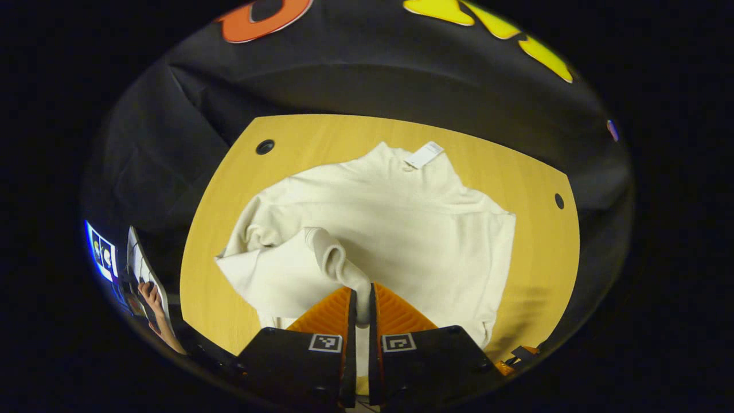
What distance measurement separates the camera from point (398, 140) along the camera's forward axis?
346mm

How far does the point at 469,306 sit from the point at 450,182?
243mm

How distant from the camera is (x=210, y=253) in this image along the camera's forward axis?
0.27 m

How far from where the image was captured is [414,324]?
8.3 centimetres

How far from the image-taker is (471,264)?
24.9 centimetres

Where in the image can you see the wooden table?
[516,166]

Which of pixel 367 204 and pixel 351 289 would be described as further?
pixel 367 204

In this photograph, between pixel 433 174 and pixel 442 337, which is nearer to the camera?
pixel 442 337

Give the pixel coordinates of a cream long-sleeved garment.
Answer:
(401,223)

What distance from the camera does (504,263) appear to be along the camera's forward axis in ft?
0.82

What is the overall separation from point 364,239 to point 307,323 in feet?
0.63

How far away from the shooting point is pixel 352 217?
281 millimetres

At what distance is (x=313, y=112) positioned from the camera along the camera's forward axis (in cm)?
39.0

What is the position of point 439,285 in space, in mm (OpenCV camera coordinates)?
(111, 127, 239)

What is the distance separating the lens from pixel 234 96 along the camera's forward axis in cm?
32.1

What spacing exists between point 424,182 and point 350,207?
135 millimetres

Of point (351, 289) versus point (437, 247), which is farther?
point (437, 247)

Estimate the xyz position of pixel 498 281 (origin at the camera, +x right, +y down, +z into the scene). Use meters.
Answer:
(0.233, 0.141, 0.238)

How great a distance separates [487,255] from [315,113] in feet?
1.70
